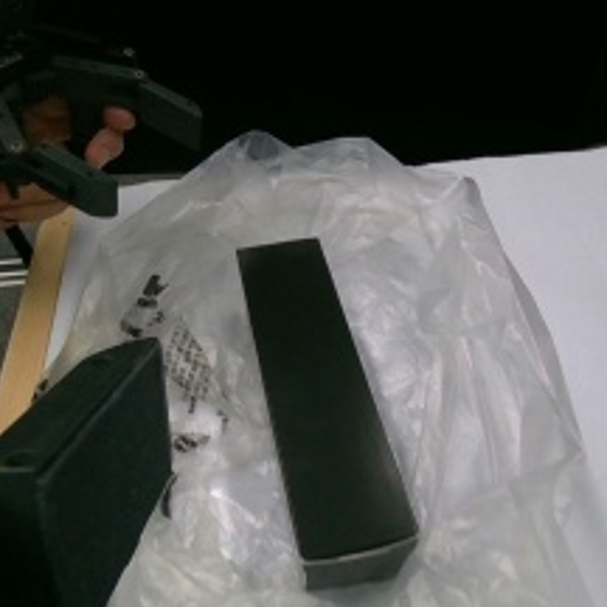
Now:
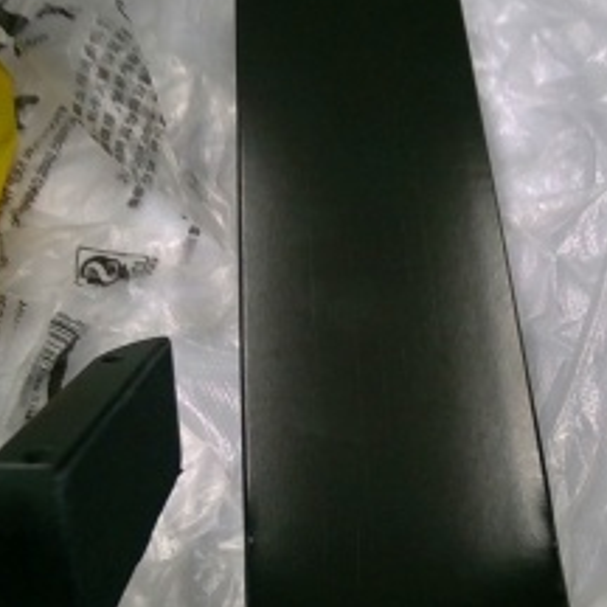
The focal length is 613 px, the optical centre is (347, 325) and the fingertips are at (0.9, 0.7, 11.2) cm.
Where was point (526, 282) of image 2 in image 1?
[396, 422]
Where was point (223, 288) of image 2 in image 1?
[246, 444]
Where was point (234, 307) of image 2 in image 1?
[254, 452]
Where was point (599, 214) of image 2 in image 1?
[422, 386]
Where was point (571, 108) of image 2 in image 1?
[404, 339]
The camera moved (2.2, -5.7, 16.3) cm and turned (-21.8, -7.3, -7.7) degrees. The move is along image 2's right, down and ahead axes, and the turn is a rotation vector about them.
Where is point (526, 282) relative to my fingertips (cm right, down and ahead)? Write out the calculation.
Same point in image 1: (396, 422)
Lens distortion: small
Corrected for the turn = (396, 422) rotated by (21.8, 7.3, 7.7) degrees = (480, 197)
Shift in y = 197 − 282 = -85 px
Pixels from centre = 197 − 325 = -128 px
Depth = (focal length × move down − pixels from centre × move ahead) ÷ shift = (613 × (-5.7) − (-128) × 16.3) ÷ (-85) = (-3494.1 − (-2086.4)) ÷ (-85) = -1407.7 ÷ (-85) = 16.6 cm
Right of the camera = (x − centre x) × depth ÷ focal length = (526 − 347) × 16.6 ÷ 613 = 4.8 cm
Down from the camera = (y − centre y) × depth ÷ focal length = (282 − 325) × 16.6 ÷ 613 = -1.2 cm
From the fingertips = (right, down, depth) − fingertips = (4.8, -1.2, 16.6) − (0.9, 0.7, 11.2) = (3.9, -1.9, 5.4) cm
Would the fingertips close on that exact spot? no
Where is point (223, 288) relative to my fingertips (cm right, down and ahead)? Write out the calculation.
Same point in image 1: (246, 444)
Lens distortion: small
Corrected for the turn = (246, 444) rotated by (21.8, 7.3, 7.7) degrees = (326, 199)
Shift in x = 326 − 223 = 103 px
Pixels from centre = 326 − 347 = -21 px
Depth = (focal length × move right − pixels from centre × move ahead) ÷ shift = (613 × 2.2 − (-21) × 16.3) ÷ 103 = (1348.6 − (-342.3)) ÷ 103 = 1690.9 ÷ 103 = 16.4 cm
Right of the camera = (x − centre x) × depth ÷ focal length = (223 − 347) × 16.4 ÷ 613 = -3.3 cm
Down from the camera = (y − centre y) × depth ÷ focal length = (288 − 325) × 16.4 ÷ 613 = -1.0 cm
From the fingertips = (right, down, depth) − fingertips = (-3.3, -1.0, 16.4) − (0.9, 0.7, 11.2) = (-4.2, -1.7, 5.2) cm
Would the fingertips close on that exact spot? no
